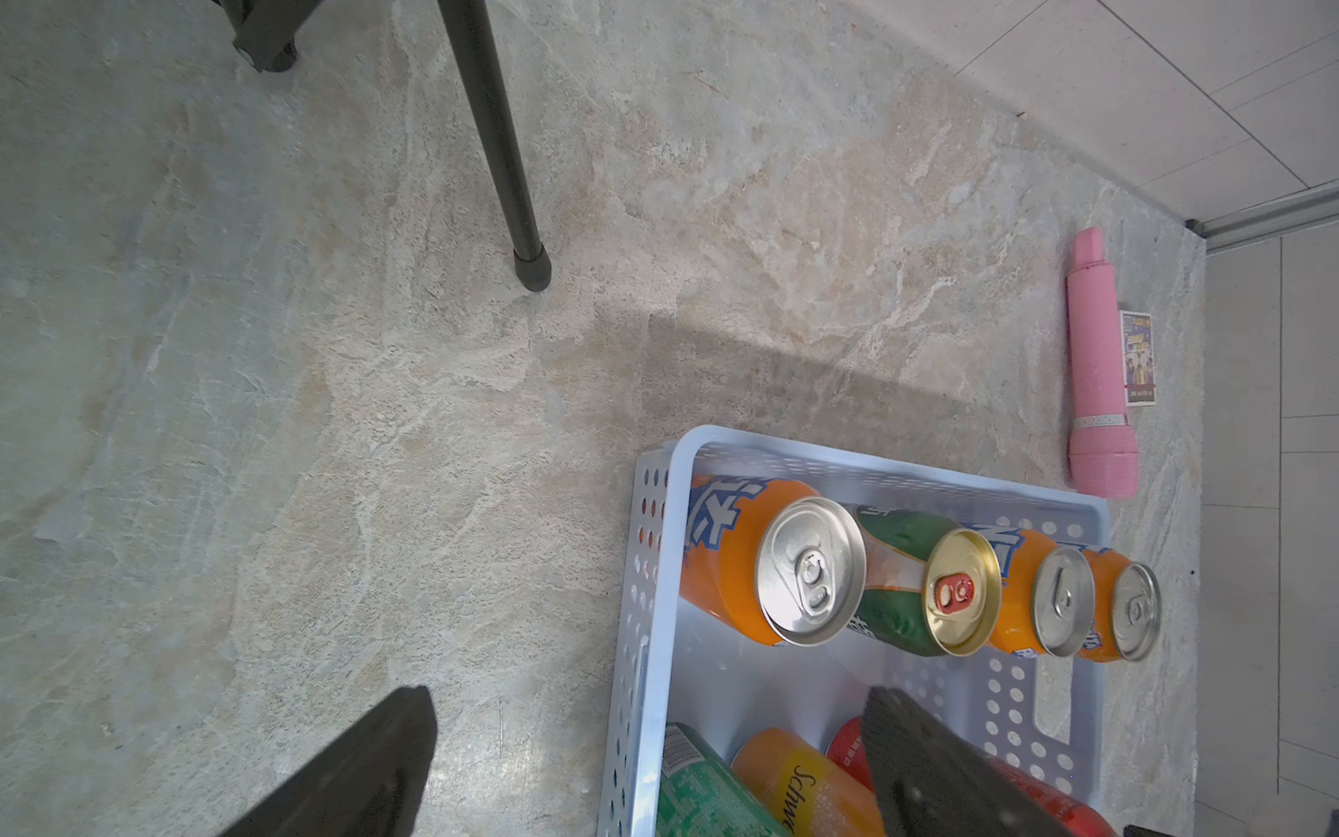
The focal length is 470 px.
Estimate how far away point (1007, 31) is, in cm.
37.7
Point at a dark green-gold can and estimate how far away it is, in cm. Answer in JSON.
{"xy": [932, 597], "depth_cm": 20.7}
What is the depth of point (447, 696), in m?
0.232
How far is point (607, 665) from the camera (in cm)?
26.4
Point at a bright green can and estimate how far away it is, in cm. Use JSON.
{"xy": [708, 806], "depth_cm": 20.5}
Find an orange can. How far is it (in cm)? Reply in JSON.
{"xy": [774, 547], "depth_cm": 17.7}
